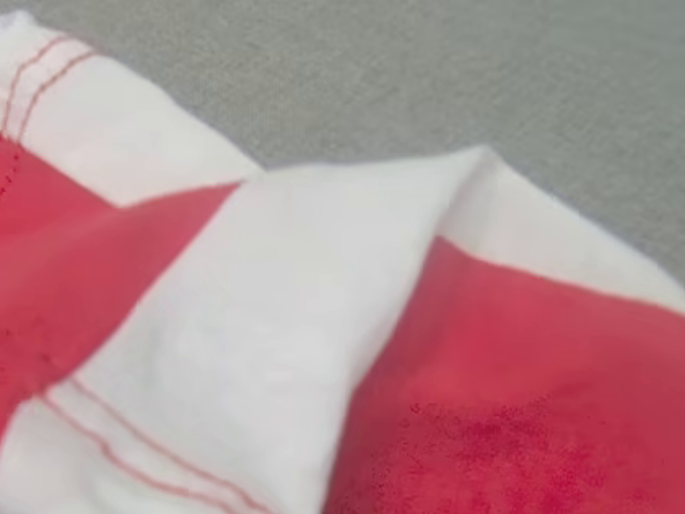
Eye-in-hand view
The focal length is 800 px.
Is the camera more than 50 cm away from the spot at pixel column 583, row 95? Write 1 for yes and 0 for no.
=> 0
